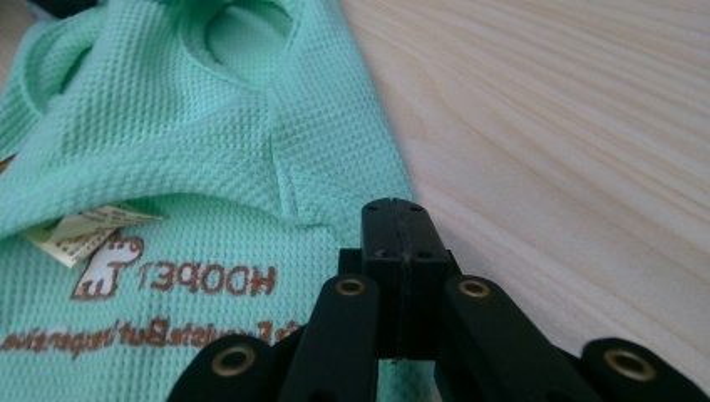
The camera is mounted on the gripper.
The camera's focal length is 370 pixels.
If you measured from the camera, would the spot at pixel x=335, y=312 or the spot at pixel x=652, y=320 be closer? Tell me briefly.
That's the spot at pixel x=335, y=312.
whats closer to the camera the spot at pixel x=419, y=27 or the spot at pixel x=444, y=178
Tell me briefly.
It looks like the spot at pixel x=444, y=178 is nearer.
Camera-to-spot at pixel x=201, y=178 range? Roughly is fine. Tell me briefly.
Depth: 10 centimeters.
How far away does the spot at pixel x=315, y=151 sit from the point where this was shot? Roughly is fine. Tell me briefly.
I'd estimate 11 centimeters.
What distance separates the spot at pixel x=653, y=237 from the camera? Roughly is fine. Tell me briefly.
The camera is 11 centimeters from the spot at pixel x=653, y=237.
